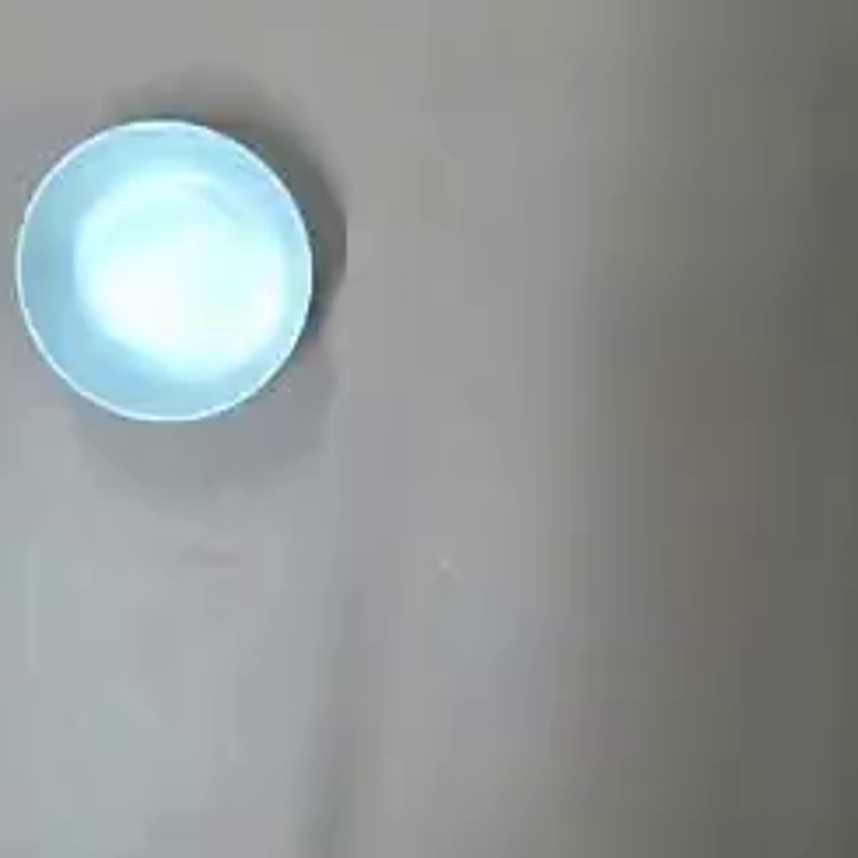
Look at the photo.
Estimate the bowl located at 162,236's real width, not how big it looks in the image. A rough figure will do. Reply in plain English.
Measured across, the bowl located at 162,236 comes to 5 inches.

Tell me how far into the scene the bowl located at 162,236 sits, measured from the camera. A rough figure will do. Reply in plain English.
The distance from the camera to the bowl located at 162,236 is 23 inches.

